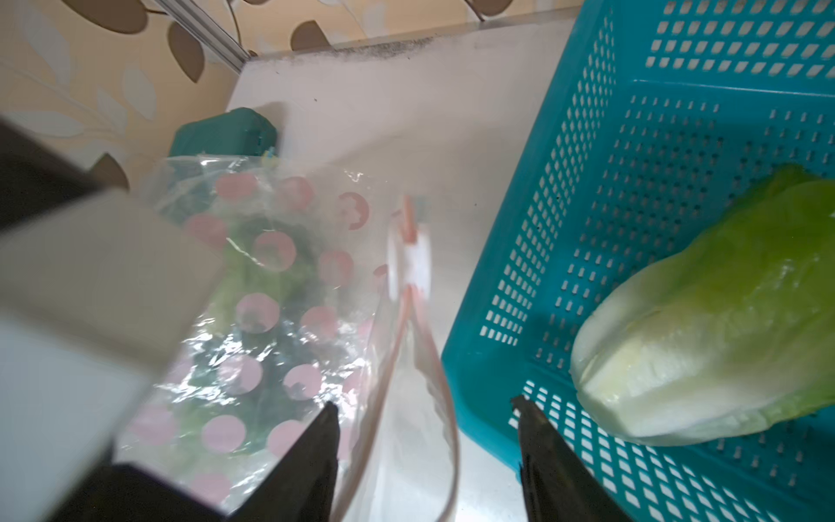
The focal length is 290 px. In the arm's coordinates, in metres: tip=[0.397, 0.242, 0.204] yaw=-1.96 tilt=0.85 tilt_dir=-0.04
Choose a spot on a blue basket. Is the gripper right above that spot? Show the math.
Blue basket: at (632, 135)
Going straight down, the gripper lands at: (488, 390)
Error right in the picture ≈ 0.133 m
Error up in the picture ≈ 0.205 m
Picture right, in the arm's axes = (cos(yaw), sin(yaw)) = (cos(-1.96), sin(-1.96)) = (-0.379, -0.925)
Picture up, in the arm's axes = (-sin(yaw), cos(yaw)) = (0.925, -0.379)
Move = error right × picture right + error up × picture up = 0.133 × (-0.379, -0.925) + 0.205 × (0.925, -0.379) = (0.139, -0.201) m
Goal = tip + move = (0.397, 0.242) + (0.139, -0.201) = (0.536, 0.041) m
Distance to move = √(0.139² + (-0.201)²) = 0.244 m
Lined up (within 0.02 m)? 0.244 ≥ 0.02, so no
